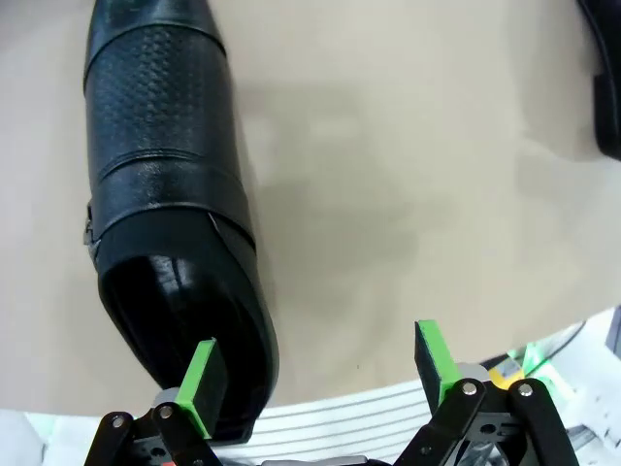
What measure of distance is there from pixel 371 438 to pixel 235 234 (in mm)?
479

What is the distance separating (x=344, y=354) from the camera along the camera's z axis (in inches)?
10.23

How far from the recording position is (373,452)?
49.8cm

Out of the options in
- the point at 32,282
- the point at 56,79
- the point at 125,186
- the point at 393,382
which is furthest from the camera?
the point at 393,382

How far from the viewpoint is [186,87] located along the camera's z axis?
140 millimetres

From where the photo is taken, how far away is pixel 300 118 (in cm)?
20.3

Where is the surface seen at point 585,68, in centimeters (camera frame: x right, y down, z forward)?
(23.8, -14.8, 21.4)

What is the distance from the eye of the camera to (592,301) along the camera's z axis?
0.964ft

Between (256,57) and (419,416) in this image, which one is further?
(419,416)

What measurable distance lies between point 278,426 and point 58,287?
14.17 inches

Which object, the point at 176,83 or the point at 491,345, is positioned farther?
the point at 491,345

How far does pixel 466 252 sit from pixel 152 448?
23.6 centimetres

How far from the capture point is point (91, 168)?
0.444 feet

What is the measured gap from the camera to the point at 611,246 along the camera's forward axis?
0.275 m

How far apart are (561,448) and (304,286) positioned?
190 millimetres

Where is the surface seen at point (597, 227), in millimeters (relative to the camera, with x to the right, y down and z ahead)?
(277, -11, 264)

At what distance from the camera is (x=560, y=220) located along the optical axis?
0.831 ft

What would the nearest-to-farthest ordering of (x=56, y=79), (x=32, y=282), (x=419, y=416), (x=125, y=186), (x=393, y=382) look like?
1. (x=125, y=186)
2. (x=56, y=79)
3. (x=32, y=282)
4. (x=393, y=382)
5. (x=419, y=416)

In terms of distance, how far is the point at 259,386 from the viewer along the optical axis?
155mm

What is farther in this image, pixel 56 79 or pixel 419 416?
pixel 419 416

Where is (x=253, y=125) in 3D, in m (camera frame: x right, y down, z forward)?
(-0.035, -0.067, 0.201)

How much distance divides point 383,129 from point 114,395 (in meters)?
0.297

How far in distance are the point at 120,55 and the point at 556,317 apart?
15.99 inches
